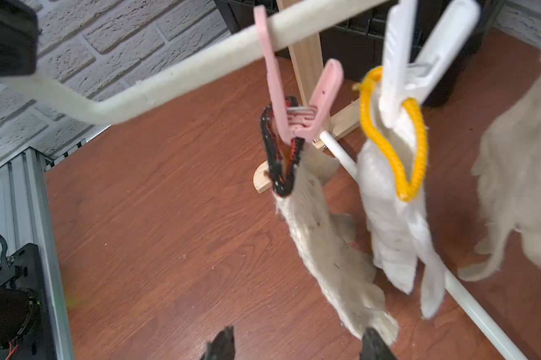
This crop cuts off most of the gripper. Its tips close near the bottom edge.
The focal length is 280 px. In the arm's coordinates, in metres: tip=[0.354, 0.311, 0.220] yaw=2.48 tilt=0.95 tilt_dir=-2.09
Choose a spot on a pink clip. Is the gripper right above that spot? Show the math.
Pink clip: pixel (300, 121)
Spot straight below the gripper: (339, 343)
Error right in the image ≈ -0.003 m
Error up in the image ≈ 0.105 m
Image right, in the arm's axes = (cos(yaw), sin(yaw)) = (cos(2.48), sin(2.48)) = (-0.789, 0.614)
Image up, in the arm's axes = (-sin(yaw), cos(yaw)) = (-0.614, -0.789)
Move = error right * image right + error up * image up = -0.003 * (-0.789, 0.614) + 0.105 * (-0.614, -0.789) = (-0.062, -0.085) m
Goal = tip + move = (0.354, 0.311) + (-0.062, -0.085) = (0.292, 0.226) m
Distance to move = sqrt((-0.062)^2 + (-0.085)^2) = 0.105 m
Lined up (within 0.02 m)? 0.105 >= 0.02, so no
